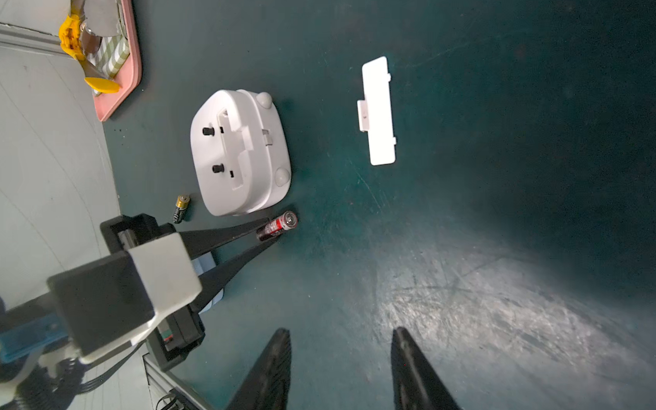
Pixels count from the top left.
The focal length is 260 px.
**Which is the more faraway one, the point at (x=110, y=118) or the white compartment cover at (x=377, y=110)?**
The point at (x=110, y=118)

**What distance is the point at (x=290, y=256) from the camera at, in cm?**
About 23.1 cm

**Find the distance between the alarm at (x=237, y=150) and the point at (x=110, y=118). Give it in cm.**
About 58.8 cm

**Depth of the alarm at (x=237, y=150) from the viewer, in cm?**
About 19.3 cm

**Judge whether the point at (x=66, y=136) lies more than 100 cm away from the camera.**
Nope

